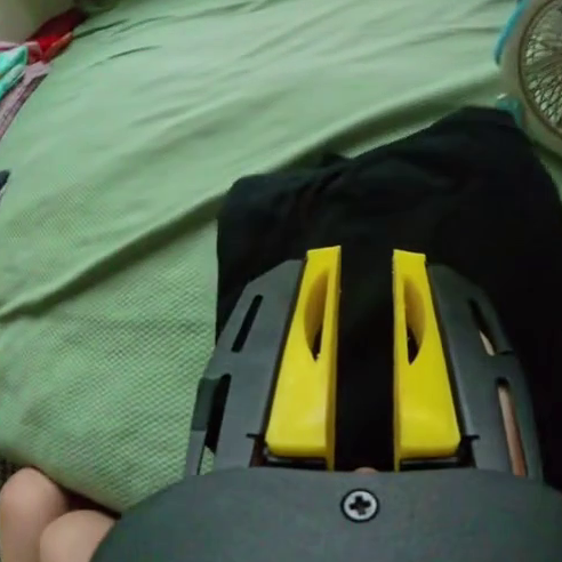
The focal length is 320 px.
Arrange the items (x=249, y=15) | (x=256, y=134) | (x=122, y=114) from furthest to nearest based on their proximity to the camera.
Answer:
1. (x=249, y=15)
2. (x=122, y=114)
3. (x=256, y=134)

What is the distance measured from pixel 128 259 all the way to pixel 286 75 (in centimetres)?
37.9

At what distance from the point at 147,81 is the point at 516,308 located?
0.747 meters

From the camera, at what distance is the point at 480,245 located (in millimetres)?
194

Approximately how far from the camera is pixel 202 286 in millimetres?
362

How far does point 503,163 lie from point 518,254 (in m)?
0.074

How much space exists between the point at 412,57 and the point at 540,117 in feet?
0.896

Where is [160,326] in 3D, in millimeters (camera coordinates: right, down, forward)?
(-139, 51, 360)

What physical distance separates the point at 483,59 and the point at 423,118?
10.42 inches

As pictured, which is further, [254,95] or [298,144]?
[254,95]

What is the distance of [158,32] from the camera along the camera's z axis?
28.19 inches

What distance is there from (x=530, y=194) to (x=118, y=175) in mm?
538

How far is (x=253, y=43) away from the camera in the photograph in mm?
575

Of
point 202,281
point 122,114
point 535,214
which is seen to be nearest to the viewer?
point 535,214

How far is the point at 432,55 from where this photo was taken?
0.453 m

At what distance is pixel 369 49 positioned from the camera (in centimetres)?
48.9

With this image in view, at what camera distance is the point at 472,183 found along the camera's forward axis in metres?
0.204

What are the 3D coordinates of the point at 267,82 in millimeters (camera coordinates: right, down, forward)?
(-38, -326, 480)

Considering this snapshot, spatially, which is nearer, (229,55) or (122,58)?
(229,55)

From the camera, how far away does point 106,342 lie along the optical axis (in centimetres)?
37.3

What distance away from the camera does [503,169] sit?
193mm

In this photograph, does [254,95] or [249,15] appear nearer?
[254,95]

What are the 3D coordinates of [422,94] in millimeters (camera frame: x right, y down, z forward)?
(187, -268, 374)
